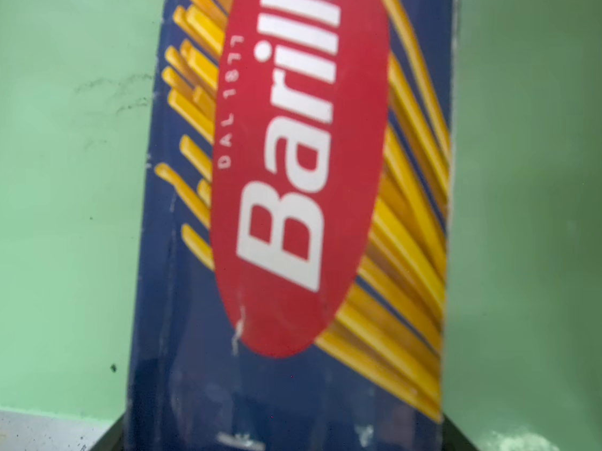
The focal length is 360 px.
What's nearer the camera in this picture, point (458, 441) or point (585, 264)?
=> point (458, 441)
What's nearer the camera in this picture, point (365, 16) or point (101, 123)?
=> point (365, 16)
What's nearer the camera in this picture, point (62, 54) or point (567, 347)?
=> point (567, 347)
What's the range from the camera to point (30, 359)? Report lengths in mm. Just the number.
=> 113
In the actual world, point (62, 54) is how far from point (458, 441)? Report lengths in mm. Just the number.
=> 160
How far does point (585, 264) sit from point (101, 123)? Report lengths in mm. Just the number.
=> 152
